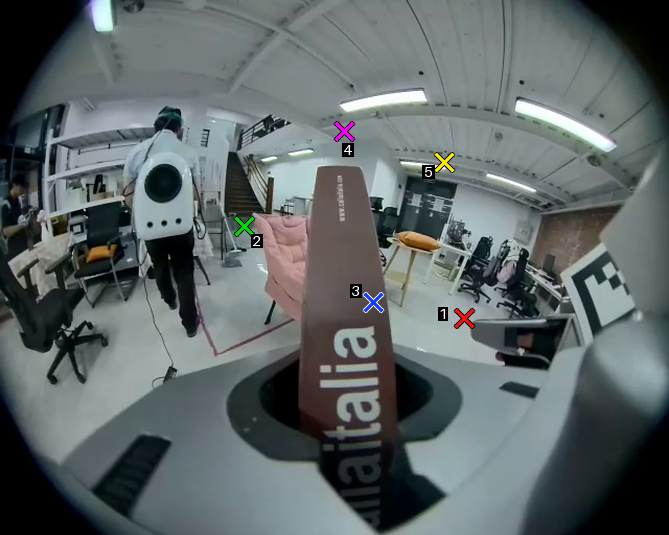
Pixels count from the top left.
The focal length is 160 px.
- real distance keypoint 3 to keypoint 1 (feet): 8.0
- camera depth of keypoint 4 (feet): 10.6
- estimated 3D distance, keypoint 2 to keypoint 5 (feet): 17.9
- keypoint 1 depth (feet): 5.6
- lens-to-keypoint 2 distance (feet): 12.2
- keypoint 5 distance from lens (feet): 10.3
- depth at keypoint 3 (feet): 0.3
